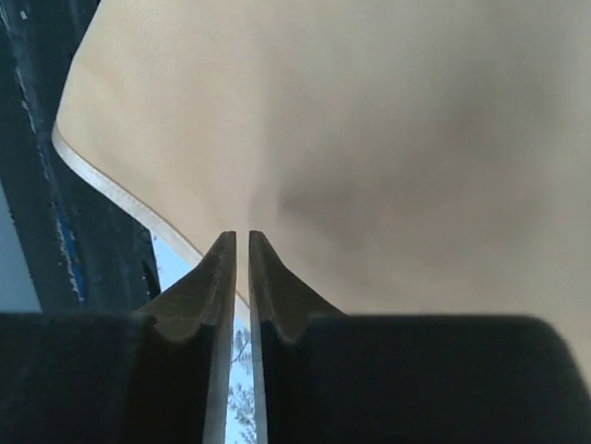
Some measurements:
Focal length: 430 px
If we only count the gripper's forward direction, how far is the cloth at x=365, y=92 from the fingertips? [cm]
about 2.9 cm
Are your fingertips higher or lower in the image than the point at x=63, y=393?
higher
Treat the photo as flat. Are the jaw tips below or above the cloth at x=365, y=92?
below
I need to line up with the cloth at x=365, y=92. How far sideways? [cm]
right 3.9 cm
